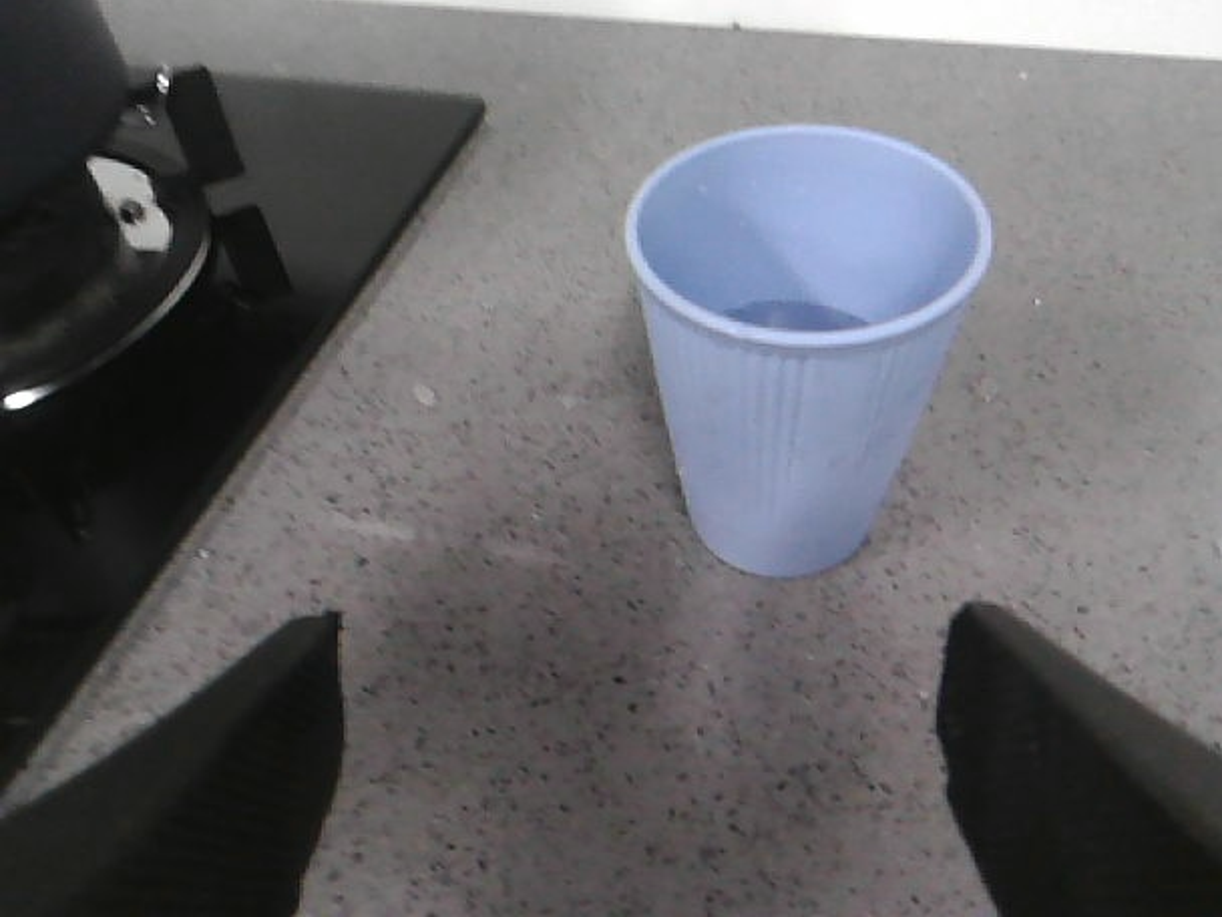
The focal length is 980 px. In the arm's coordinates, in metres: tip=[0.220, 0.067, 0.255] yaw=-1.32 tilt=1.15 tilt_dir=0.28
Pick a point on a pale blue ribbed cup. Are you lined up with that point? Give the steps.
Pale blue ribbed cup: pixel (806, 375)
Going straight down, the gripper lands: below the image
Offset right in the image ≈ 0.032 m
Offset up in the image ≈ 0.091 m
Image right, in the arm's axes = (cos(yaw), sin(yaw)) = (cos(-1.32), sin(-1.32)) = (0.248, -0.969)
Image up, in the arm's axes = (-sin(yaw), cos(yaw)) = (0.969, 0.248)
Move = offset right × image right + offset up × image up = 0.032 × (0.248, -0.969) + 0.091 × (0.969, 0.248) = (0.096, -0.008) m
New position = tip + move = (0.220, 0.067) + (0.096, -0.008) = (0.316, 0.059) m
Length of the move = √(0.096² + (-0.008)²) = 0.096 m
Lined up (within 0.02 m)? 0.096 ≥ 0.02, so no
